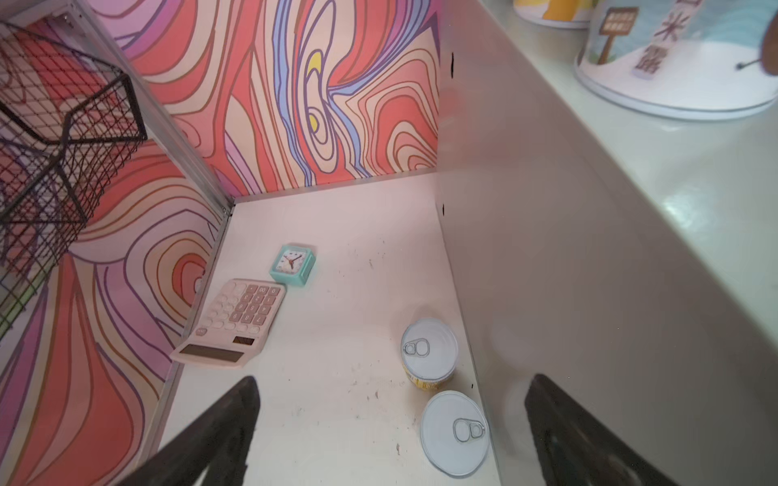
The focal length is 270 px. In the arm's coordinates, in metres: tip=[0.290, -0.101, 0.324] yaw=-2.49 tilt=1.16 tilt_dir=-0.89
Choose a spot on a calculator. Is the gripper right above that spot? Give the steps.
Calculator: at (228, 336)
Spot straight below the gripper: (408, 457)
Gap right in the picture: about -0.273 m
Gap up in the picture: about 0.144 m
Picture right, in the arm's axes = (cos(yaw), sin(yaw)) = (cos(-2.49), sin(-2.49)) = (-0.795, -0.606)
Picture up, in the arm's axes = (-sin(yaw), cos(yaw)) = (0.606, -0.795)
Move = gap right * picture right + gap up * picture up = -0.273 * (-0.795, -0.606) + 0.144 * (0.606, -0.795) = (0.304, 0.051) m
Goal = tip + move = (0.290, -0.101) + (0.304, 0.051) = (0.594, -0.050) m
Length of the move = sqrt(0.304^2 + 0.051^2) = 0.308 m
Lined up (within 0.02 m)? 0.308 >= 0.02, so no
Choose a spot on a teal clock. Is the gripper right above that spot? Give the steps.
Teal clock: at (293, 264)
Spot straight below the gripper: (408, 457)
Gap right in the picture: about -0.194 m
Gap up in the picture: about 0.264 m
Picture right, in the arm's axes = (cos(yaw), sin(yaw)) = (cos(-2.49), sin(-2.49)) = (-0.795, -0.606)
Picture up, in the arm's axes = (-sin(yaw), cos(yaw)) = (0.606, -0.795)
Move = gap right * picture right + gap up * picture up = -0.194 * (-0.795, -0.606) + 0.264 * (0.606, -0.795) = (0.314, -0.092) m
Goal = tip + move = (0.290, -0.101) + (0.314, -0.092) = (0.604, -0.193) m
Length of the move = sqrt(0.314^2 + (-0.092)^2) = 0.327 m
Lined up (within 0.02 m)? 0.327 >= 0.02, so no
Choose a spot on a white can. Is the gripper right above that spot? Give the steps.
White can: at (428, 348)
Spot straight below the gripper: (408, 457)
Gap right in the picture: about 0.031 m
Gap up in the picture: about 0.101 m
Picture right, in the arm's axes = (cos(yaw), sin(yaw)) = (cos(-2.49), sin(-2.49)) = (-0.795, -0.606)
Picture up, in the arm's axes = (-sin(yaw), cos(yaw)) = (0.606, -0.795)
Move = gap right * picture right + gap up * picture up = 0.031 * (-0.795, -0.606) + 0.101 * (0.606, -0.795) = (0.037, -0.099) m
Goal = tip + move = (0.290, -0.101) + (0.037, -0.099) = (0.327, -0.200) m
Length of the move = sqrt(0.037^2 + (-0.099)^2) = 0.106 m
Lined up (within 0.02 m)? 0.106 >= 0.02, so no
